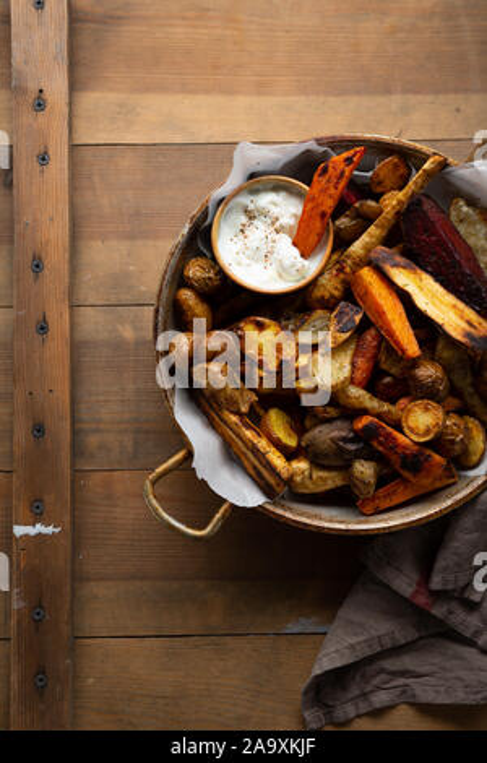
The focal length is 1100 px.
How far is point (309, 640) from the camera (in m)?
0.955
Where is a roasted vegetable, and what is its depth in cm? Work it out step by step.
Pixel: (369, 241)
Opposite edges: (312, 307), (442, 156)
Size in the image = sqrt((442 - 312)^2 + (307 - 156)^2) = 199 px
Real size ≈ 15.6 cm
Distance from the camera = focal length * real size / size in the image = 1100 * 15.6 / 199 = 86.2 cm
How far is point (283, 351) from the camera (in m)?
0.842
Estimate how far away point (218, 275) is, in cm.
86.4
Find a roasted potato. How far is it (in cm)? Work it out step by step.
Pixel: (333, 444)
Opposite edges: (301, 442), (370, 448)
Size in the image = sqrt((370 - 301)^2 + (448 - 442)^2) = 69 px
Real size ≈ 5.4 cm
Distance from the camera = focal length * real size / size in the image = 1100 * 5.4 / 69 = 86.1 cm
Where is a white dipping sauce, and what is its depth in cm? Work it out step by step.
Pixel: (263, 237)
Opposite edges: (254, 185), (275, 289)
Size in the image = sqrt((275 - 254)^2 + (289 - 185)^2) = 106 px
Real size ≈ 8.4 cm
Distance from the camera = focal length * real size / size in the image = 1100 * 8.4 / 106 = 87.2 cm
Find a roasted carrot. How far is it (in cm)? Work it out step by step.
Pixel: (325, 198)
Opposite edges: (299, 250), (353, 148)
Size in the image = sqrt((353 - 299)^2 + (250 - 148)^2) = 115 px
Real size ≈ 9.0 cm
Distance from the camera = focal length * real size / size in the image = 1100 * 9.0 / 115 = 86.1 cm
